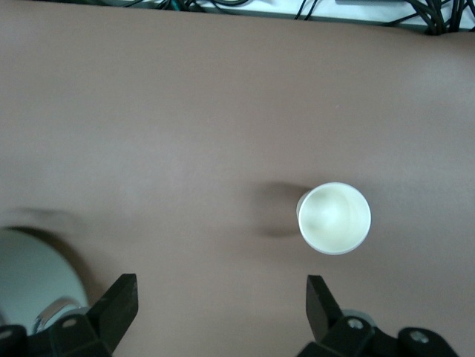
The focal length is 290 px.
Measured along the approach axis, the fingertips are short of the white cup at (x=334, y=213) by 21.5 centimeters.
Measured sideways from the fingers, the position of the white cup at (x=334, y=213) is 13.4 centimeters to the right.
